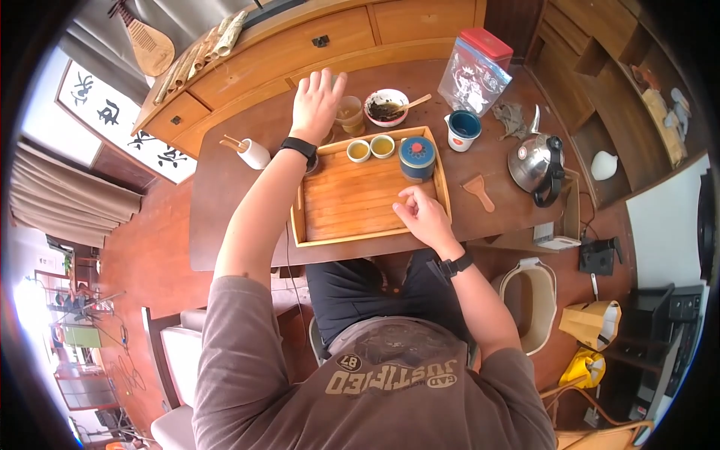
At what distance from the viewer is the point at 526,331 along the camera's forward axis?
87.7 cm

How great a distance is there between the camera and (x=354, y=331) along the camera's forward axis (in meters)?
0.513

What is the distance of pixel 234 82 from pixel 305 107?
1.901ft

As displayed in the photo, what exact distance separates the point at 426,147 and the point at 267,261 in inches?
14.01

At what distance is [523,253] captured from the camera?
844mm

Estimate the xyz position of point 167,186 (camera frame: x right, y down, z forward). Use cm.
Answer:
(-210.4, -43.3, 180.1)

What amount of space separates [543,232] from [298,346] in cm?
133.1

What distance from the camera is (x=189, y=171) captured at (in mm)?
1629

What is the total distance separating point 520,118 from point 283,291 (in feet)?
4.417

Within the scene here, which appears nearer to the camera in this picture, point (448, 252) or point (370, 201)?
point (448, 252)

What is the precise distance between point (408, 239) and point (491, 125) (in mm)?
393

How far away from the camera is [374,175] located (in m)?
0.548

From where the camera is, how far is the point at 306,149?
0.356m

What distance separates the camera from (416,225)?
427mm

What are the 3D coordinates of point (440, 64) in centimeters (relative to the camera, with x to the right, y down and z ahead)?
(25.2, -52.6, 58.4)

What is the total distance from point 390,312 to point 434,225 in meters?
0.261

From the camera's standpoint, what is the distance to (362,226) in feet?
1.741

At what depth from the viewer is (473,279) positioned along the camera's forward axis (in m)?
0.369

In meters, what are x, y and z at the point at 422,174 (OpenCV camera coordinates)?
(0.121, -0.107, 0.456)
